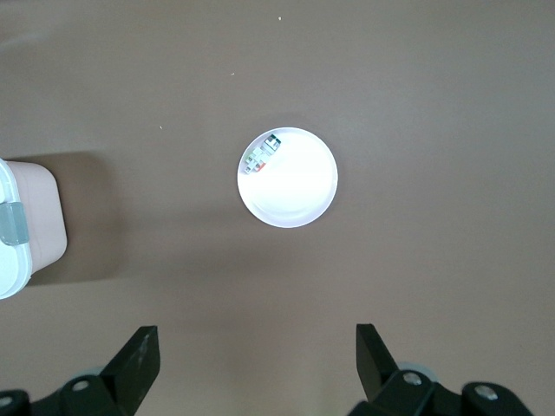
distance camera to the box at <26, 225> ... 51.8 centimetres.
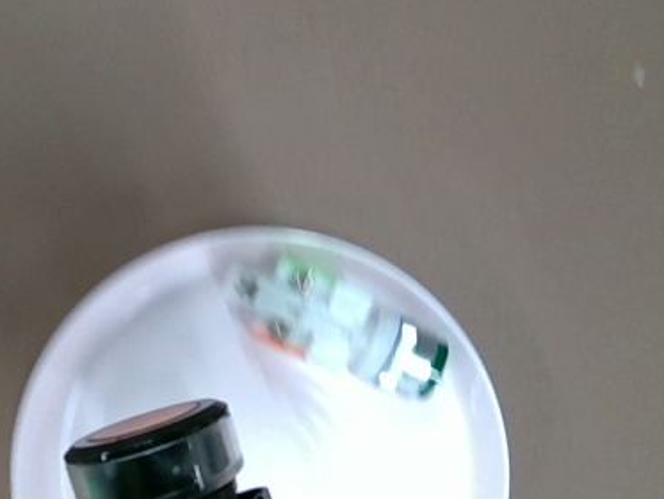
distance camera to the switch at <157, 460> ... 12.9 centimetres.
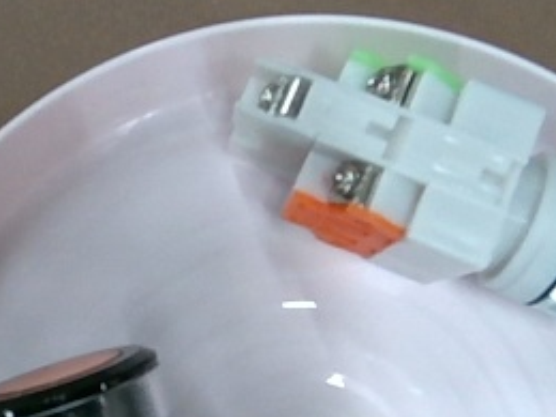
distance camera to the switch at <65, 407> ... 12.9 centimetres.
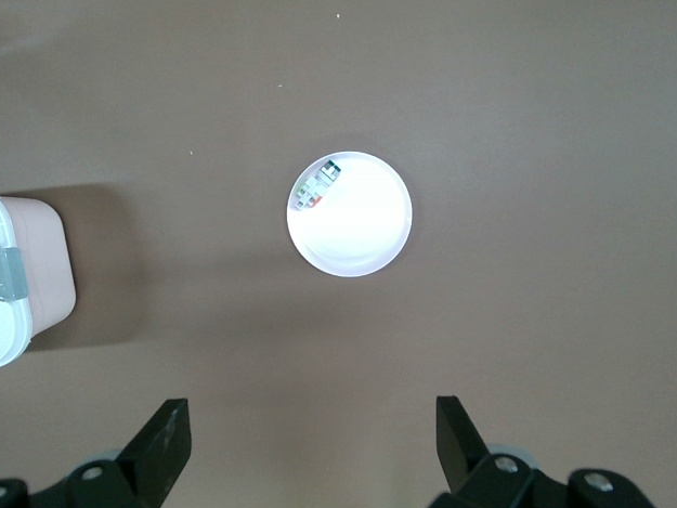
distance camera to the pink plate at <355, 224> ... 63.1 centimetres.
